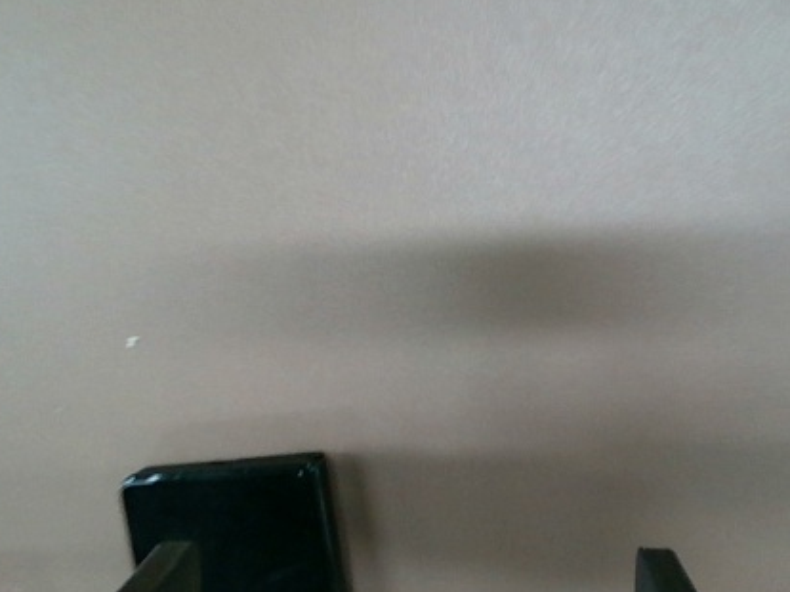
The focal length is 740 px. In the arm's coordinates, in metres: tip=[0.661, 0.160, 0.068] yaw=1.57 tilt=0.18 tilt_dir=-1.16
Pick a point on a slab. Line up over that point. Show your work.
Slab: at (239, 581)
Going straight down, the gripper lands at: (472, 440)
Error right in the image ≈ -0.078 m
Error up in the image ≈ -0.048 m
Image right, in the arm's axes = (cos(yaw), sin(yaw)) = (cos(1.57), sin(1.57)) = (0.001, 1.000)
Image up, in the arm's axes = (-sin(yaw), cos(yaw)) = (-1.000, 0.001)
Move = error right × image right + error up × image up = -0.078 × (0.001, 1.000) + (-0.048) × (-1.000, 0.001) = (0.048, -0.078) m
Target = tip + move = (0.661, 0.160) + (0.048, -0.078) = (0.709, 0.082) m
Length of the move = √(0.048² + (-0.078)²) = 0.092 m
Lined up before moving (within 0.02 m)? 0.092 ≥ 0.02, so no
